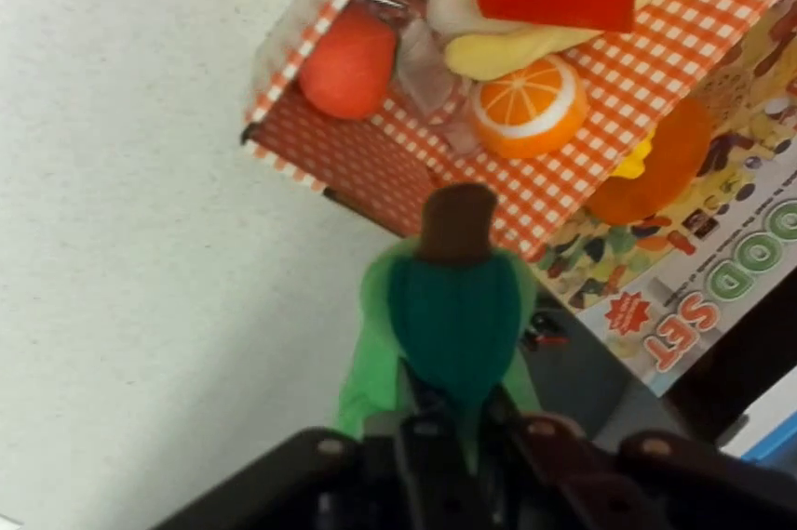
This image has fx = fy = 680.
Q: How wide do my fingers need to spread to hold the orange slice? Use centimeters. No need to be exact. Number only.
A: 6
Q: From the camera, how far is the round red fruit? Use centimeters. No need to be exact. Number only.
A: 33
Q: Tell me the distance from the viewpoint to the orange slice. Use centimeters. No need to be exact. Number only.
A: 35
